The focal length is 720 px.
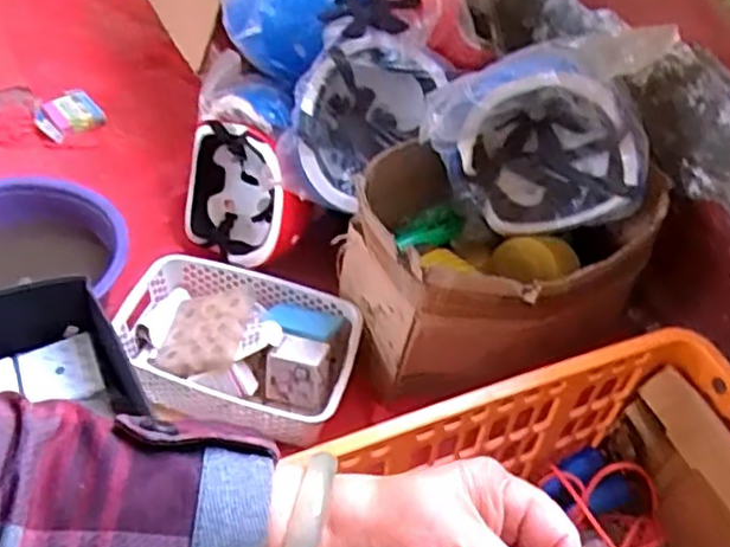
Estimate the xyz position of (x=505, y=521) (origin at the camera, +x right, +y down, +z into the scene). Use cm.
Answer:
(6.0, 10.5, 30.5)

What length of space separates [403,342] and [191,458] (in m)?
0.56

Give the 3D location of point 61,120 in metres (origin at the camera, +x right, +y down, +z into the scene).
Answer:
(-0.559, -0.282, 1.335)

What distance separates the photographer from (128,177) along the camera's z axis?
4.143 feet

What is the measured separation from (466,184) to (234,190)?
1.332 ft

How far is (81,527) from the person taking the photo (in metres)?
0.28

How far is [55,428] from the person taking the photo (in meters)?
0.31

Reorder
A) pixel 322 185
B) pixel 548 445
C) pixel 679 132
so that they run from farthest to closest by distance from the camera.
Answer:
1. pixel 322 185
2. pixel 679 132
3. pixel 548 445

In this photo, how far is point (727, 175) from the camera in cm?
83.4

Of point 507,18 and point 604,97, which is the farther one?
point 507,18

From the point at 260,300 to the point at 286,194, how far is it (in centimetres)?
19.0

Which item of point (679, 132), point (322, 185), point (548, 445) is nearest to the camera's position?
point (548, 445)

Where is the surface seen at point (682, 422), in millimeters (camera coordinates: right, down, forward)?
(314, 147, 712)

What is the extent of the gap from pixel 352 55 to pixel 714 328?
0.57 metres

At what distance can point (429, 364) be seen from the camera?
3.026ft

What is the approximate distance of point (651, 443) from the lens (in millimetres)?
761

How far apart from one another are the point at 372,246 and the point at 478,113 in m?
0.20

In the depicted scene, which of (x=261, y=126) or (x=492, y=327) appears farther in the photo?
(x=261, y=126)

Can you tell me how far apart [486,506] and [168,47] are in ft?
4.22

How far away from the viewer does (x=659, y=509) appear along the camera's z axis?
782 mm

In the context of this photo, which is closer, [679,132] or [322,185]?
[679,132]

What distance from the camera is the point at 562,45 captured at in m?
0.83

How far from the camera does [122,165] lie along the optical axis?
4.214 ft
